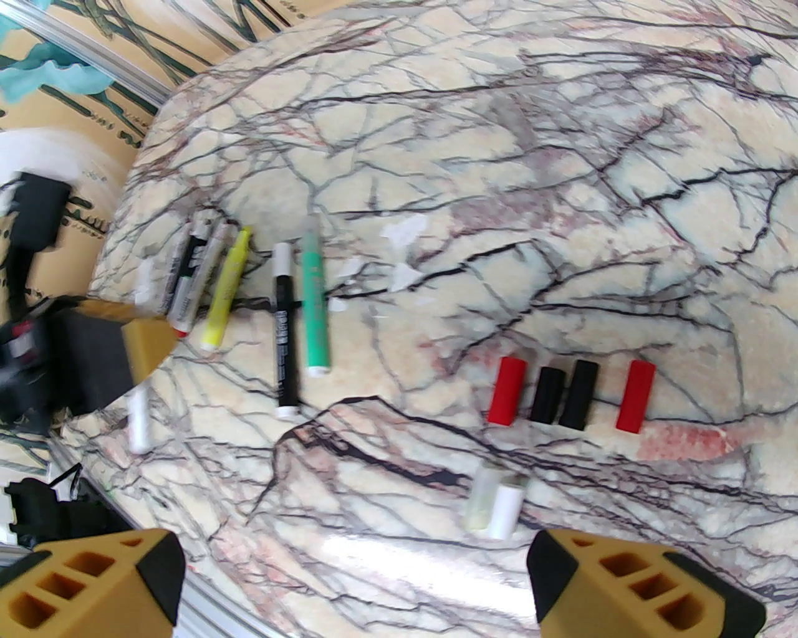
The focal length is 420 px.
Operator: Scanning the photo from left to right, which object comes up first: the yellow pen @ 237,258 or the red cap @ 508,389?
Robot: the yellow pen
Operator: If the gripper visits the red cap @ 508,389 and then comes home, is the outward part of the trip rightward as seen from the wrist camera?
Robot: yes
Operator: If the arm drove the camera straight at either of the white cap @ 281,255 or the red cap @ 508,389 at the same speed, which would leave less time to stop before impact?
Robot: the red cap
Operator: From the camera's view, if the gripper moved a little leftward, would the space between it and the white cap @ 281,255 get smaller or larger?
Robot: smaller
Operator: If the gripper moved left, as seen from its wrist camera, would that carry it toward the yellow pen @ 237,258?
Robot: yes
